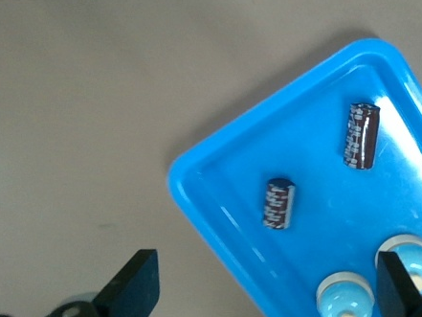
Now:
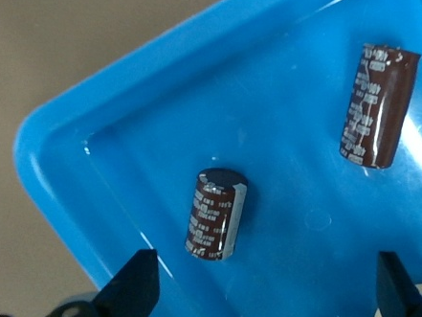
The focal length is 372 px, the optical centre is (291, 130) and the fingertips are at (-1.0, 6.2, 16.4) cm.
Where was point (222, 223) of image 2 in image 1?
[285, 207]
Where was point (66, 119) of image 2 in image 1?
[196, 160]
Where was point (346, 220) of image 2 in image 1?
[352, 201]
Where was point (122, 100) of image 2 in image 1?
[225, 147]
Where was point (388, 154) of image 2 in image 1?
[370, 161]
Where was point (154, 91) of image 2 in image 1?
[238, 140]
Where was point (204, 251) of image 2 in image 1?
[274, 224]
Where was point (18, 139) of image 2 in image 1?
[169, 173]
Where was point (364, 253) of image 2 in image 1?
[364, 219]
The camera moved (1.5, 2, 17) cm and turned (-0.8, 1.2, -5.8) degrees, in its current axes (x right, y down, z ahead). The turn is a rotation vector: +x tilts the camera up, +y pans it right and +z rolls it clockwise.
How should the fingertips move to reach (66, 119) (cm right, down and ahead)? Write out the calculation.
In image 1: (196, 160)
Lens distortion: small
Without the rotation = (196, 160) rotated by (0.8, -1.2, 5.8) degrees = (185, 145)
Shift in x = 185 - 66 = 119 px
Pixels from centre = 185 - 291 = -106 px
Depth = (focal length * move right - pixels from centre * move ahead) / shift = (372 * 1.5 - (-106) * 17) / 119 = (558 - (-1802)) / 119 = 2360 / 119 = 19.8 cm
Right of the camera = (x - centre x) * depth / focal length = (66 - 291) * 19.8 / 372 = -12.0 cm
Down from the camera = (y - centre y) * depth / focal length = (119 - 130) * 19.8 / 372 = -0.6 cm
From the fingertips = (right, down, depth) - fingertips = (-12.0, -0.6, 19.8) - (-1.0, 6.2, 16.4) = (-11.0, -6.8, 3.4) cm
Between the fingers? no
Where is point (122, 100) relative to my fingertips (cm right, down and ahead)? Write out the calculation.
In image 1: (225, 147)
Lens distortion: small
Without the rotation = (225, 147) rotated by (0.8, -1.2, 5.8) degrees = (216, 135)
Shift in x = 216 - 122 = 94 px
Pixels from centre = 216 - 291 = -75 px
Depth = (focal length * move right - pixels from centre * move ahead) / shift = (372 * 1.5 - (-75) * 17) / 94 = (558 - (-1275)) / 94 = 1833 / 94 = 19.5 cm
Right of the camera = (x - centre x) * depth / focal length = (122 - 291) * 19.5 / 372 = -8.9 cm
Down from the camera = (y - centre y) * depth / focal length = (100 - 130) * 19.5 / 372 = -1.6 cm
From the fingertips = (right, down, depth) - fingertips = (-8.9, -1.6, 19.5) - (-1.0, 6.2, 16.4) = (-7.9, -7.8, 3.1) cm
Between the fingers? no
